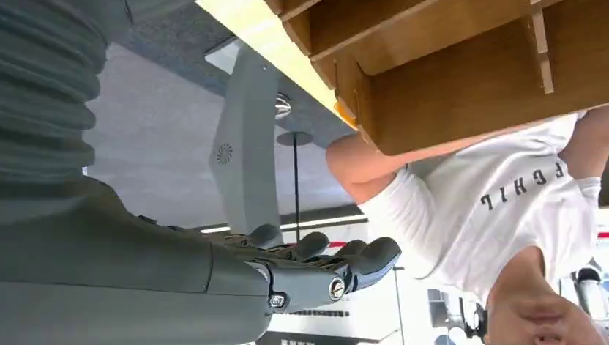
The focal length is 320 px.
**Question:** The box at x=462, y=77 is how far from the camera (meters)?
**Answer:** 0.195 m

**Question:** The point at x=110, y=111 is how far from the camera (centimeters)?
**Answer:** 194.6 cm

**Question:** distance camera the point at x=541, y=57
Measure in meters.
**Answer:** 0.151 m

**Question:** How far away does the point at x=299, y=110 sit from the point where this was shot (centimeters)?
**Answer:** 209.0 cm

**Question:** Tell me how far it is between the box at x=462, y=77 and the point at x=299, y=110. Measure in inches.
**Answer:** 76.0 in

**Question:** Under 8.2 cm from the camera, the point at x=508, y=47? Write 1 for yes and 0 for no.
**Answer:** 0

